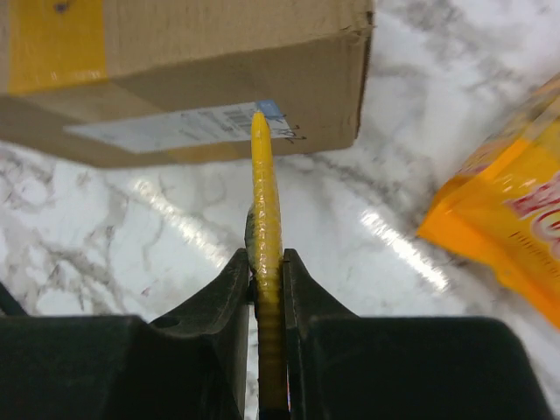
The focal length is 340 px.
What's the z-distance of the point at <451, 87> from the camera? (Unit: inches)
~11.4 in.
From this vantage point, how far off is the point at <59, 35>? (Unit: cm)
~14.7 cm.
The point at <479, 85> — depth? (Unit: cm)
~28.5 cm.
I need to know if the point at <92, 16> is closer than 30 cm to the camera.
Yes.
